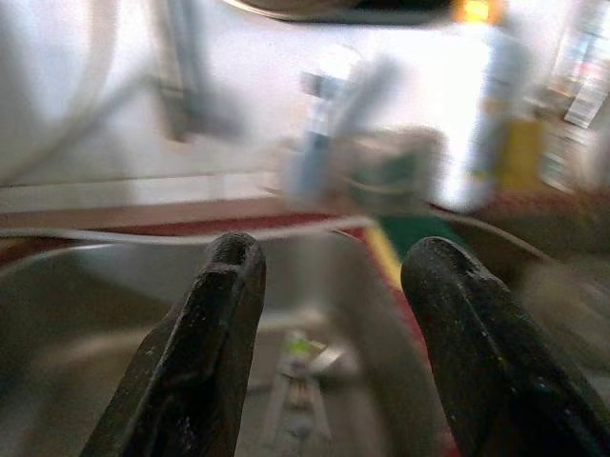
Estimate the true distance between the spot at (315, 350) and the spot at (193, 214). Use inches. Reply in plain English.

I get 8.9 inches.

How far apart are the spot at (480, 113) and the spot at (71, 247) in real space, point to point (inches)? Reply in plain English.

That's roughly 18.5 inches.

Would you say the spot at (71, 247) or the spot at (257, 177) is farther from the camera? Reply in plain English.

It would be the spot at (257, 177).

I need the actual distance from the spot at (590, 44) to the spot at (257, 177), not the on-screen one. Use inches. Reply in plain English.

Looks like 17.0 inches.

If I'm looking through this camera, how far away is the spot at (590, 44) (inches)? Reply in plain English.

Somewhere near 17.9 inches.

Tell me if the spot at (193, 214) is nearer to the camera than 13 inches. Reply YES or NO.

NO.

